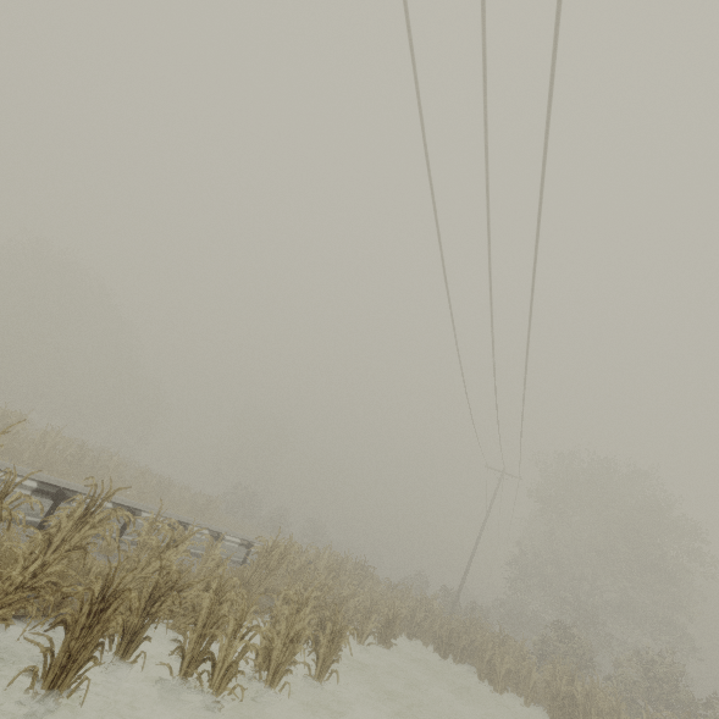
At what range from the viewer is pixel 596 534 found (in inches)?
1309

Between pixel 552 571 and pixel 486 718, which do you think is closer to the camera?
pixel 486 718

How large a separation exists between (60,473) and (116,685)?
14.7 meters

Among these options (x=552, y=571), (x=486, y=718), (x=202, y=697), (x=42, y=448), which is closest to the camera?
(x=202, y=697)

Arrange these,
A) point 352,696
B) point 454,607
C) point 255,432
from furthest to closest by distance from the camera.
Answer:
point 255,432 → point 454,607 → point 352,696

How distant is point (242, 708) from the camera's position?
648 cm

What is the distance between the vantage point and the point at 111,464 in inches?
796

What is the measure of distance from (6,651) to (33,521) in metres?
4.35

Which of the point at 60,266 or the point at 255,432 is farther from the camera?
the point at 255,432

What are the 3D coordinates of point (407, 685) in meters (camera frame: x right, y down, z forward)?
(1.48, 10.30, 12.08)

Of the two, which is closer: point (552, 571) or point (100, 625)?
point (100, 625)

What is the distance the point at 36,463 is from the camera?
16.4 meters

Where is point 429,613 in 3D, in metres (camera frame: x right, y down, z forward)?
(3.22, 11.94, 18.06)

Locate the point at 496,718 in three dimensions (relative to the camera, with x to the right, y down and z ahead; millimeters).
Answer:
(4284, 11345, 12122)
